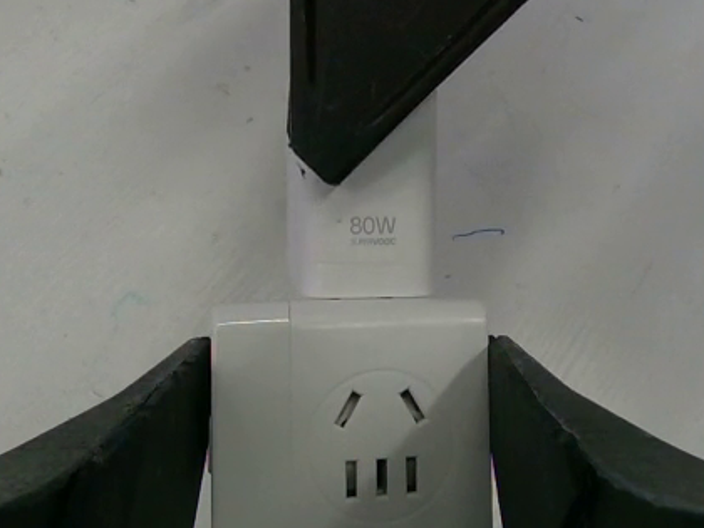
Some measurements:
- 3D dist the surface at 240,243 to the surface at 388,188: 151 mm.
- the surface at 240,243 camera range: 280 mm.
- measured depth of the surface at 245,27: 313 mm.
